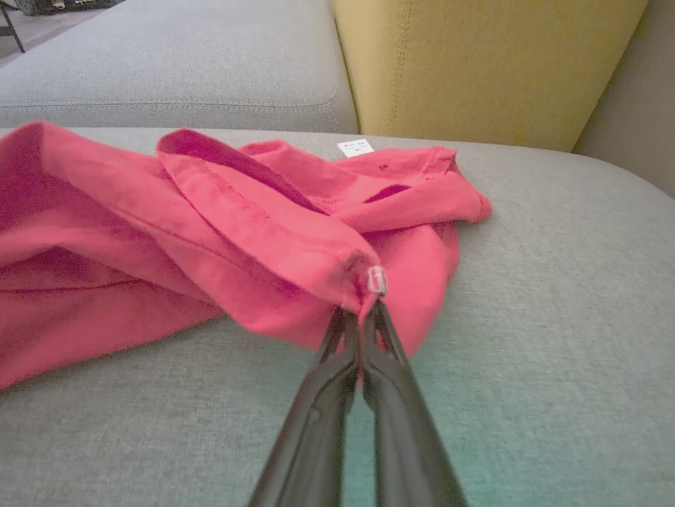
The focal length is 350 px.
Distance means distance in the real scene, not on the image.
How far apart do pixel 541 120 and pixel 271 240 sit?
1.600 ft

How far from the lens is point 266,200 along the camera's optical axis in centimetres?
13.1

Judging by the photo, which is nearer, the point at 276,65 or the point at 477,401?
the point at 477,401

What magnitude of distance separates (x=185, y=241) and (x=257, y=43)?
59.3 centimetres

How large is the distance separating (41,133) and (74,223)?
0.031 m

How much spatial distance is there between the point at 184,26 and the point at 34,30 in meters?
2.316

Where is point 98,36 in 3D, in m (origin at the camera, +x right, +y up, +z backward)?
(-0.390, 0.353, -0.595)

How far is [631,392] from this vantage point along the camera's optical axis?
0.147 metres

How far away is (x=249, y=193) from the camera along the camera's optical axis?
13.3cm

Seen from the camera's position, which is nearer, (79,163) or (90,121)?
(79,163)

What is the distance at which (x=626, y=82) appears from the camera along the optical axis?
0.426 meters

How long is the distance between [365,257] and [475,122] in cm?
43.1

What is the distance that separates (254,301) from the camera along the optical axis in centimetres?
11.5

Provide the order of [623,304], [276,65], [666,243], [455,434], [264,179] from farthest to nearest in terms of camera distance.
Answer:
[276,65]
[666,243]
[623,304]
[264,179]
[455,434]

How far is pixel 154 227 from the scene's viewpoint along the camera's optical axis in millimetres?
117

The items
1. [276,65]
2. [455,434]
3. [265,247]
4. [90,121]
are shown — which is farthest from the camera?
[276,65]

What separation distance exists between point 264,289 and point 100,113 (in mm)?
504

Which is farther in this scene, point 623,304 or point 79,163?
point 623,304

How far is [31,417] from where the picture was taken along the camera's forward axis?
130 millimetres

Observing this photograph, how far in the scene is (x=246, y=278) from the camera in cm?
11.7

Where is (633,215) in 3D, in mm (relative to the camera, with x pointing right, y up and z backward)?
(236, 31, -262)

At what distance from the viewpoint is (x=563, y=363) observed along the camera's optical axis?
0.511 ft

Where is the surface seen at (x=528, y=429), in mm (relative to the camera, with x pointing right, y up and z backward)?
(79, -73, -133)
